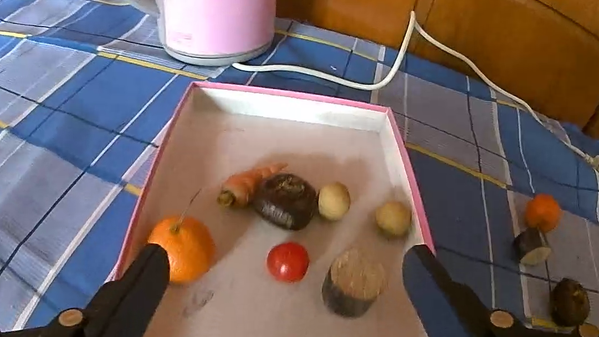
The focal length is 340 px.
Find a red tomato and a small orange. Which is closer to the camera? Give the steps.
Red tomato: pixel (288, 258), depth ≈ 18.7 cm
Small orange: pixel (541, 213), depth ≈ 24.6 cm
Compare the depths: 18.7 < 24.6
Closer to the camera: red tomato
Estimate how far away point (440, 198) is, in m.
0.273
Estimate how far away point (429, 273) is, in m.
0.088
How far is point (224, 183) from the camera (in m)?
0.226
